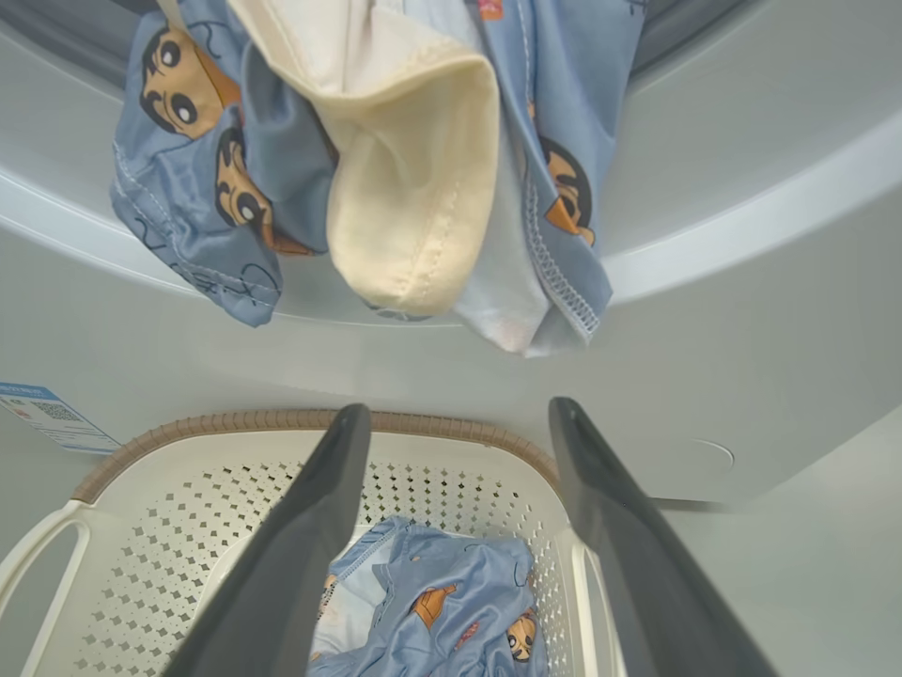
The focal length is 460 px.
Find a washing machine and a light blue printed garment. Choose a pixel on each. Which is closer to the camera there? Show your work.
Washing machine: pixel (828, 196), depth ~ 16.2 cm
Light blue printed garment: pixel (218, 210), depth ~ 13.9 cm
Compare the depths: 13.9 < 16.2
Closer: light blue printed garment
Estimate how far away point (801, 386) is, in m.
0.243
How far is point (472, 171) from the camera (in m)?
0.115
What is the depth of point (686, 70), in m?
0.137
